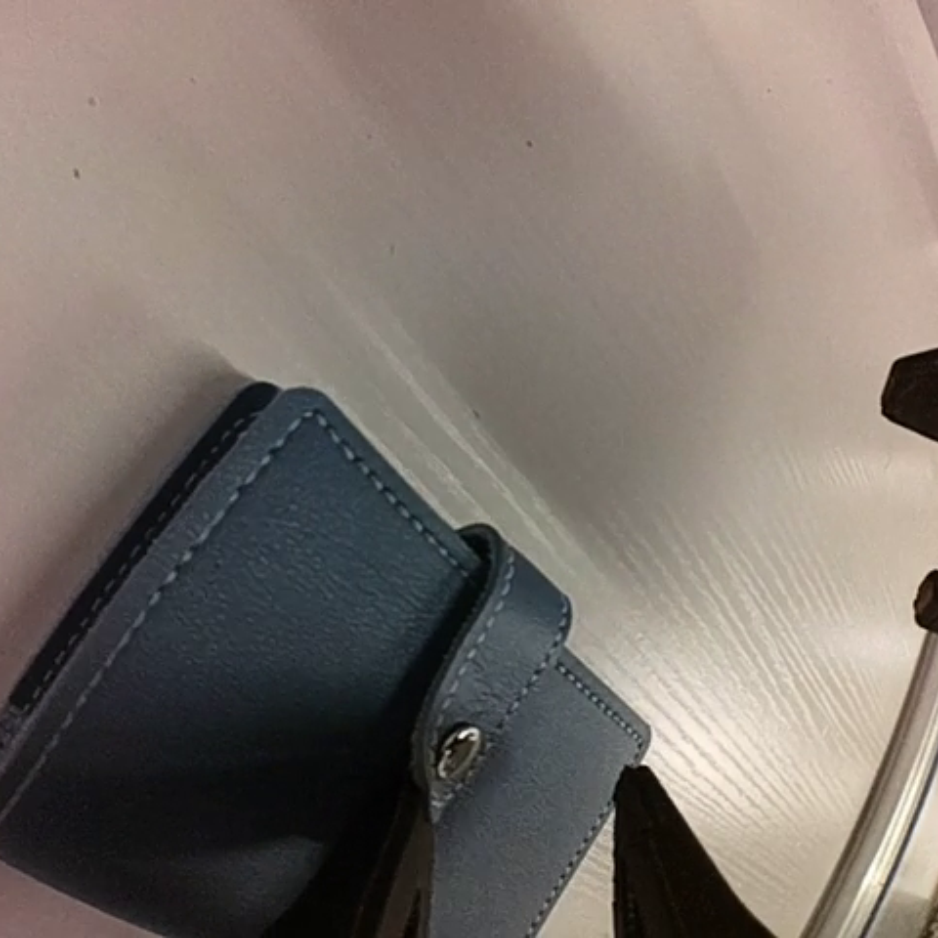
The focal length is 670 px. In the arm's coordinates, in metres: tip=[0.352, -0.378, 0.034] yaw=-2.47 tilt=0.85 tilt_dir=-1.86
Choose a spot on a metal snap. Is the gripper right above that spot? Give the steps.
Metal snap: at (462, 743)
Spot straight below the gripper: (490, 788)
Offset right in the picture ≈ -0.006 m
Offset up in the picture ≈ 0.011 m
Picture right, in the arm's axes = (cos(yaw), sin(yaw)) = (cos(-2.47), sin(-2.47)) = (-0.783, -0.622)
Picture up, in the arm's axes = (-sin(yaw), cos(yaw)) = (0.622, -0.783)
Move = offset right * picture right + offset up * picture up = -0.006 * (-0.783, -0.622) + 0.011 * (0.622, -0.783) = (0.012, -0.005) m
New position = tip + move = (0.352, -0.378) + (0.012, -0.005) = (0.364, -0.383) m
Distance to move = sqrt(0.012^2 + (-0.005)^2) = 0.013 m
Lined up (within 0.02 m)? 0.013 < 0.02, so yes
